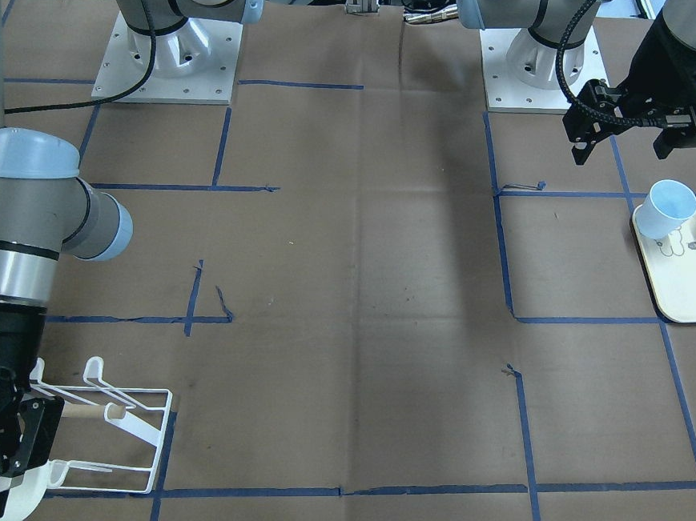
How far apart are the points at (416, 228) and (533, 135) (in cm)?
30.6
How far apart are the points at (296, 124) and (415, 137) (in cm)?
22.2
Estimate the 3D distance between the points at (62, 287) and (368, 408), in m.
0.509
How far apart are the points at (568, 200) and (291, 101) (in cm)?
54.6
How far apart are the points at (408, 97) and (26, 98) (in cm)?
71.5
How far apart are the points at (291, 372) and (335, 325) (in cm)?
9.4
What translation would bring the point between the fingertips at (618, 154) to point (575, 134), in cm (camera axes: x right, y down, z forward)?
-6.5, -0.9, -6.2
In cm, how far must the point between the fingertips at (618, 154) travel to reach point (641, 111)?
9.1
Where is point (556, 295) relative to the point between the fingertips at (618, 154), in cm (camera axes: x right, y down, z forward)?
1.7, 18.2, 29.9
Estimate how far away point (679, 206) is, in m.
0.920
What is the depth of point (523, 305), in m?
0.882
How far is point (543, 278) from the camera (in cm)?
90.8
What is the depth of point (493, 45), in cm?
115.4
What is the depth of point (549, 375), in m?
0.826
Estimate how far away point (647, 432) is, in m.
0.793
